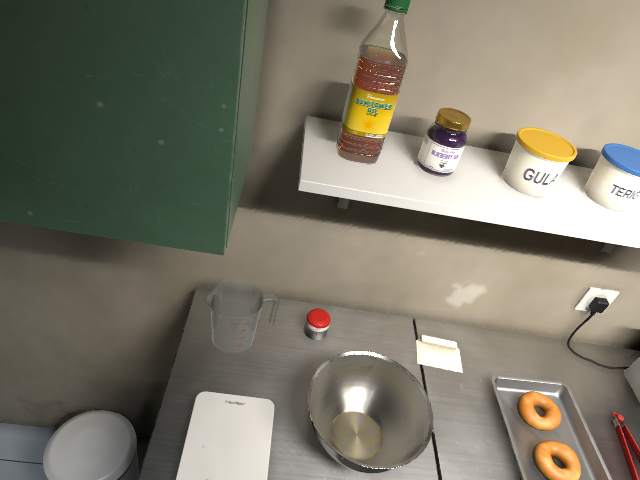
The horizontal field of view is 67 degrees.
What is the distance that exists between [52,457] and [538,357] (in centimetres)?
138.7

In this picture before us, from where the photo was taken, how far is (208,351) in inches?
45.13

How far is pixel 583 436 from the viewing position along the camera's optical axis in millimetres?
1138

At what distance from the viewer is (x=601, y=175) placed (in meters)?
0.90

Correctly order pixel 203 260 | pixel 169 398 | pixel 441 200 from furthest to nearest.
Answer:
pixel 203 260
pixel 169 398
pixel 441 200

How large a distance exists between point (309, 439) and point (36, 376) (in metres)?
1.06

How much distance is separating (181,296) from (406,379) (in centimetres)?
64.5

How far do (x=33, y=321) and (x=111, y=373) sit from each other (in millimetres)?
296

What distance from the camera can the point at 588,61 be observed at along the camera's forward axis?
0.90 metres

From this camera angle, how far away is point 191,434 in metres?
0.97

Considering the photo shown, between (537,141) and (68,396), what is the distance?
1.64 metres

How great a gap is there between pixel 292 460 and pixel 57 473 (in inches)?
30.79

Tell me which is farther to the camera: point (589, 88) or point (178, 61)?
point (589, 88)

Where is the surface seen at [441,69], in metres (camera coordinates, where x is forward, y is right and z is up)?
(0.912, 0.229, 0.321)

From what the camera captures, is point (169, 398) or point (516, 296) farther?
point (516, 296)

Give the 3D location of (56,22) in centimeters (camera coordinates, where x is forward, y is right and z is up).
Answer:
(55.5, -30.2, 24.9)

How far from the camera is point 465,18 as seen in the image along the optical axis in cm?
85.4

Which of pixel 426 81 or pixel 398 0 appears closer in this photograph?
pixel 398 0

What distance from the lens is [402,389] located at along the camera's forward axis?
1072mm

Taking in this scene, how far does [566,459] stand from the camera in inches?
42.15

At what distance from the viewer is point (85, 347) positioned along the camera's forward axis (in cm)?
147.9

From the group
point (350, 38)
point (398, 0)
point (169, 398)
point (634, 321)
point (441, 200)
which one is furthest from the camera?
point (634, 321)

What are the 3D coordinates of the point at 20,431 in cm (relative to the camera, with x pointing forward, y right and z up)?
(176.3, -109.0, -69.7)
